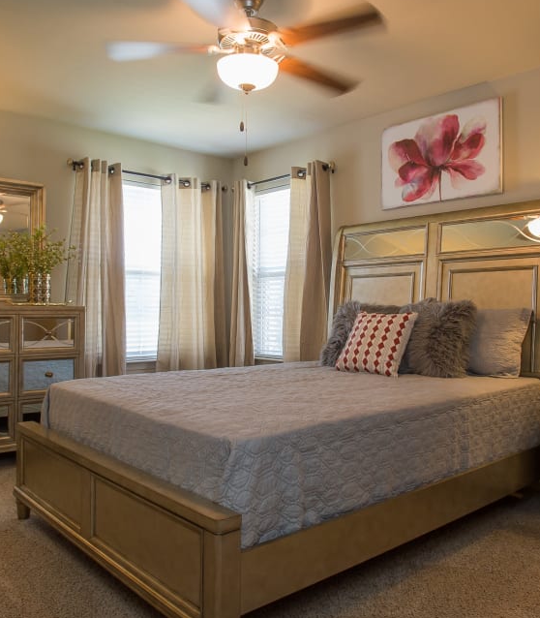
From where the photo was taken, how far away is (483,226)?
3791 mm

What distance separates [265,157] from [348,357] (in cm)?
265

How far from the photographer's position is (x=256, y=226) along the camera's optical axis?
552 centimetres

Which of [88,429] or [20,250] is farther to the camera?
[20,250]

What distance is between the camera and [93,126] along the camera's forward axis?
15.3 feet

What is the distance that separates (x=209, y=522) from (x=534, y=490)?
2418 millimetres

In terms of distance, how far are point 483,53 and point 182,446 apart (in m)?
2.86

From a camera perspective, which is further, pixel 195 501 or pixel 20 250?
pixel 20 250

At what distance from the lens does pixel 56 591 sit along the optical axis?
2184 millimetres

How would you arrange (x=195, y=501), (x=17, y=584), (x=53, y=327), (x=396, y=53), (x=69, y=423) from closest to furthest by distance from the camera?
(x=195, y=501) → (x=17, y=584) → (x=69, y=423) → (x=396, y=53) → (x=53, y=327)

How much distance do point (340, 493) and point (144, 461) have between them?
27.2 inches

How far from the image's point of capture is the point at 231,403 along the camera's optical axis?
234cm

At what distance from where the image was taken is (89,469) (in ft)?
7.45

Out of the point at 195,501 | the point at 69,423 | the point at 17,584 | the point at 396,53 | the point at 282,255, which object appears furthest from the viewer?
the point at 282,255

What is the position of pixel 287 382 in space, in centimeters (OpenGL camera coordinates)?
(9, -37, -300)

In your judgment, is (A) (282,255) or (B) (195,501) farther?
(A) (282,255)

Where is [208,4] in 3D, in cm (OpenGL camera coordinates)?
(-30, 147, -276)

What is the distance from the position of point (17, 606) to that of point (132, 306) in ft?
10.5

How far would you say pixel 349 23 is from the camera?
262 centimetres

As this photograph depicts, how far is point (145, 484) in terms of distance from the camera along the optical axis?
194cm

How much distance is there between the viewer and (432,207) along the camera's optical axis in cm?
418

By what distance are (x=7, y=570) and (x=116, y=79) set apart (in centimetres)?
287

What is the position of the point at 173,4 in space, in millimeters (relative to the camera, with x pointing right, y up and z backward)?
(-470, 1484, -2778)
